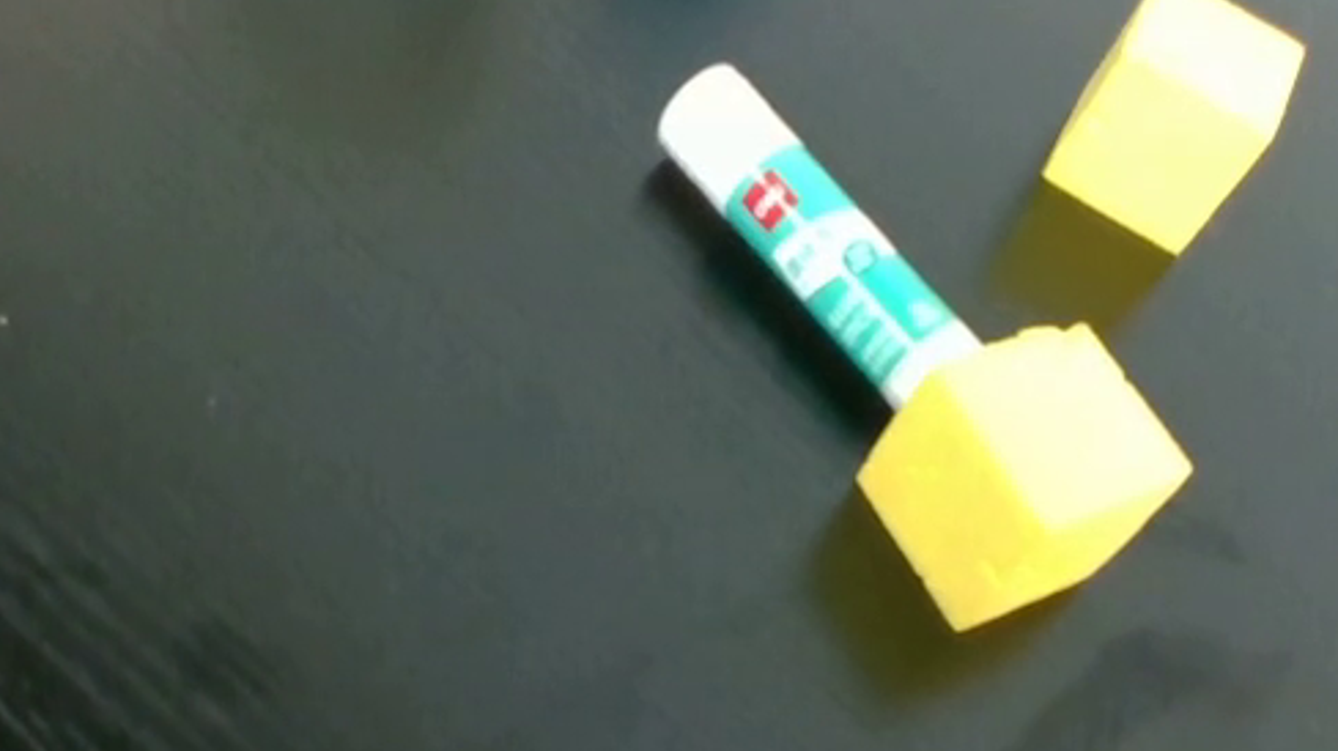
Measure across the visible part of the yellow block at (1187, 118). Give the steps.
Actual size ≈ 3.6 cm
Edges: (1101, 69), (1258, 160)
Size in pixels = √((1258 - 1101)² + (160 - 69)²) = 181 px
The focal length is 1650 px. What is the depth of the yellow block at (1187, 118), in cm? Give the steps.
Distance = focal length · actual size / size in pixels = 1650 · 3.6 / 181 = 32.8 cm
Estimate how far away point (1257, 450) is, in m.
0.333
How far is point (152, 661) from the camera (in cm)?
22.5
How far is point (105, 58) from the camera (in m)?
0.278
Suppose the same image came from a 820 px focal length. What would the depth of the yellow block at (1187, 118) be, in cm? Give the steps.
Distance = focal length · actual size / size in pixels = 820 · 3.6 / 181 = 16.3 cm
